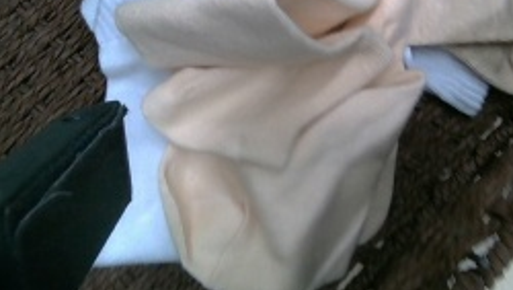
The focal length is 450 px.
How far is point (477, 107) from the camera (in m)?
0.203
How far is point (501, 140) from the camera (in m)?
0.211
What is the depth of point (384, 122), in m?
0.172
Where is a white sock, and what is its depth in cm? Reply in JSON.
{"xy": [454, 83], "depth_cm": 20.3}
